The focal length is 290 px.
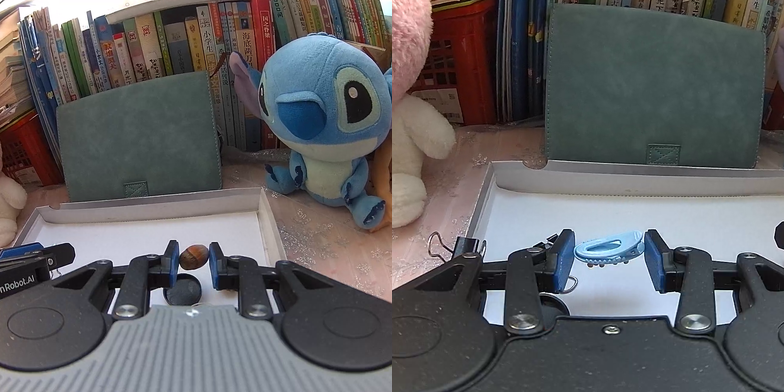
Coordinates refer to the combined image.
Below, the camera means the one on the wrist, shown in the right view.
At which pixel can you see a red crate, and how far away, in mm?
(463, 56), 238 mm

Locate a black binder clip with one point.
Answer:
(458, 245)

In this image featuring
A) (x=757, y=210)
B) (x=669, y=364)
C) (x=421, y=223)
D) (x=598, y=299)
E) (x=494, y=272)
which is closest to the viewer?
(x=669, y=364)

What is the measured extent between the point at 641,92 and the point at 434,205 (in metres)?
0.204

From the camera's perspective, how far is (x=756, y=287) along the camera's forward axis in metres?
0.071

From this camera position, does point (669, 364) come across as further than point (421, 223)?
No

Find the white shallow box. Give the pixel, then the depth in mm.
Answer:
[644,185], 242 mm

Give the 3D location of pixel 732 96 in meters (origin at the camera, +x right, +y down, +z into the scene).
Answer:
(0.137, -0.093, 0.243)

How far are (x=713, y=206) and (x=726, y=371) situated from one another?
22.0 cm

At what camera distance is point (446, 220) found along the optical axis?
0.716 feet

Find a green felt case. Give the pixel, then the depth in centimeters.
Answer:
(652, 87), 23.8 centimeters

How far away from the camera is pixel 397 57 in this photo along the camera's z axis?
0.471 feet

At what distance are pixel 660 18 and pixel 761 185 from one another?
0.601 feet

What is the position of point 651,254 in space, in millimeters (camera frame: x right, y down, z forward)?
(27, 25, 122)

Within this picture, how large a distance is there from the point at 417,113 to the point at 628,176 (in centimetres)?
18.4

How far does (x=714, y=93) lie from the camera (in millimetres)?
242

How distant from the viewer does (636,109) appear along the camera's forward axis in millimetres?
245

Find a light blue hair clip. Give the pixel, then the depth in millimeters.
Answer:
[608, 247], 154 millimeters

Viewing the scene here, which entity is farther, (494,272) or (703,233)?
(703,233)

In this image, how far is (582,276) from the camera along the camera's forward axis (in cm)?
20.0

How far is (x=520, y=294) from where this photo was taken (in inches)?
2.96

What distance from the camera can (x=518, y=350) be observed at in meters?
0.055
